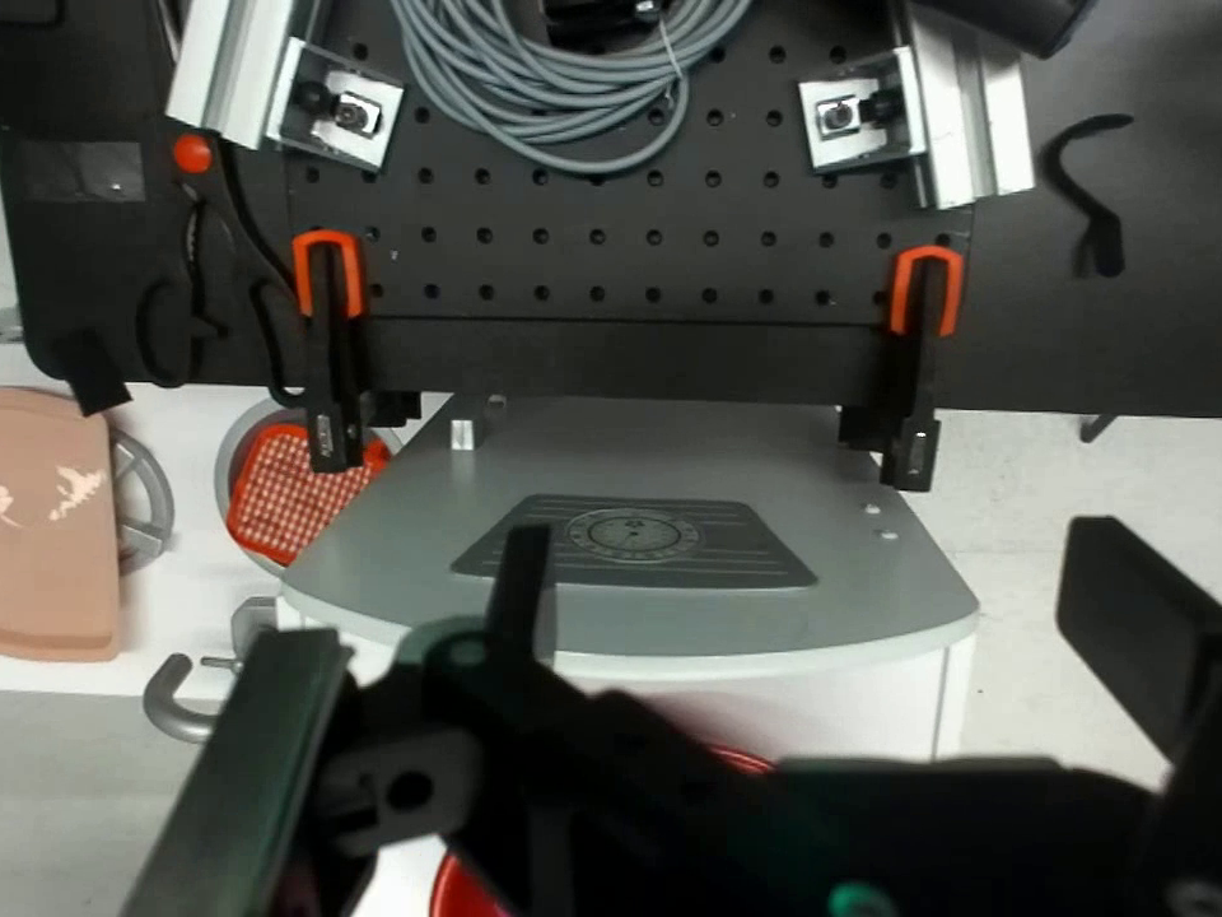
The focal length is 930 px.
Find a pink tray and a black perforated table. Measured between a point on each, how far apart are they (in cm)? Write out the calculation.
Pink tray: at (29, 535), depth ≈ 72.5 cm
Black perforated table: at (619, 350), depth ≈ 43.7 cm
Difference across the image ≈ 47.7 cm
Depth difference = 72.5 - 43.7 = 28.8 cm
Distance = √(difference across the image² + depth difference²) = √(47.7² + 28.8²) = 55.7 cm
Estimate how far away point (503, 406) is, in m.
0.582
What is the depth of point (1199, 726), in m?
0.094
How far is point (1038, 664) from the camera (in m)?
1.258
